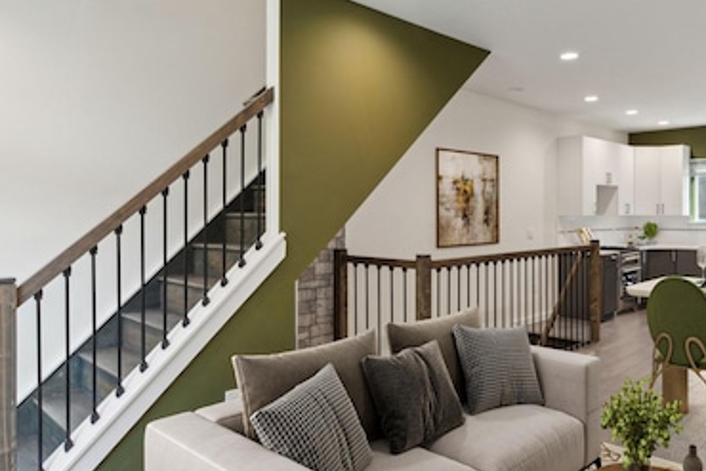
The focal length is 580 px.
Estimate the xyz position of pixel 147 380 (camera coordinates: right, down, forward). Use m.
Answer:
(-0.96, 0.68, 2.85)

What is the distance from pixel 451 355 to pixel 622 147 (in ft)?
22.0

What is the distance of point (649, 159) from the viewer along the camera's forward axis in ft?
28.2

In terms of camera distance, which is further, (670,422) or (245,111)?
(245,111)

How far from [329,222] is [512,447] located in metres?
1.69

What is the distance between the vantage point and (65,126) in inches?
140

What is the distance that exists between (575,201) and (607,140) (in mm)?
1768

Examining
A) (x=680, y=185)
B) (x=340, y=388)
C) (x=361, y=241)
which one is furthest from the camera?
(x=680, y=185)

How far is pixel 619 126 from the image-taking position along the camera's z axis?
8585 mm

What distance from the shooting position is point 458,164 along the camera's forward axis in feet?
20.3

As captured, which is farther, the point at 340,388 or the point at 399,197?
the point at 399,197

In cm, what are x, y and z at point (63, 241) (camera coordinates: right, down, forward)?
(-172, 3, 361)

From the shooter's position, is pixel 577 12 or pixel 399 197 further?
pixel 399 197

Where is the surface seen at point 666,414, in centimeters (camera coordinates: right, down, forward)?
(110, 62, 199)

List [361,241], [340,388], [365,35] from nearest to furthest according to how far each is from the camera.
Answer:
[340,388] → [365,35] → [361,241]

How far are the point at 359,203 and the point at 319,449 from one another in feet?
6.37

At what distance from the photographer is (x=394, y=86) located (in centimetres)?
396

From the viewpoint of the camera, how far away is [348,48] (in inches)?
145

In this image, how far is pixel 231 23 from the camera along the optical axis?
4365 mm

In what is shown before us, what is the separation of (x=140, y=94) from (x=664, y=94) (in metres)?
5.40

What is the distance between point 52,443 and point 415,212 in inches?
141

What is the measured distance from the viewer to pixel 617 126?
338 inches

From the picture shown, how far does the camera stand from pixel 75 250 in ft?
8.60
